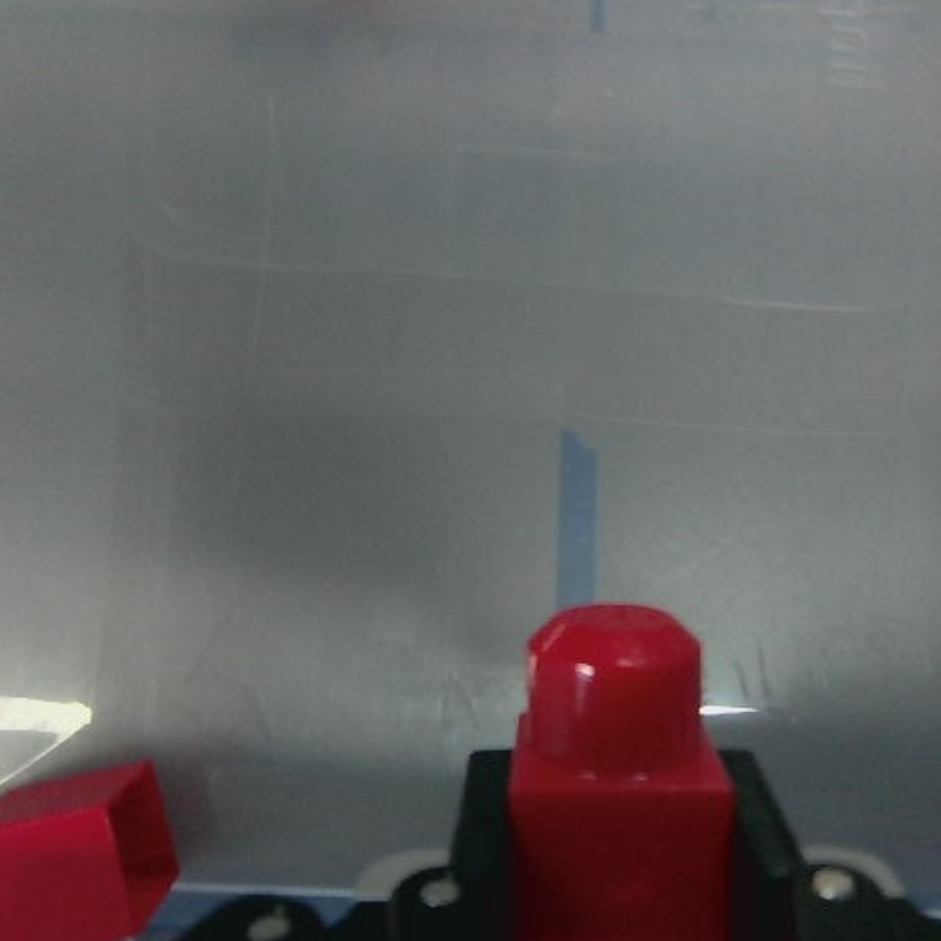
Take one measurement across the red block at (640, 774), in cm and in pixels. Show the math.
True size ≈ 3.3 cm
Endpoints: (511, 774), (726, 774)
Size in pixels = 726 - 511 = 215 px
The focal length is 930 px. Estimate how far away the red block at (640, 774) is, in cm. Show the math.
Depth = focal length × true size / size in pixels = 930 × 3.3 / 215 = 14.3 cm
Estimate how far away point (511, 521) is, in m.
0.25
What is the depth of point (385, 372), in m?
0.24
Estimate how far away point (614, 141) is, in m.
0.25
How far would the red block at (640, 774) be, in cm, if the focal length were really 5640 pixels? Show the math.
Depth = focal length × true size / size in pixels = 5640 × 3.3 / 215 = 86.6 cm
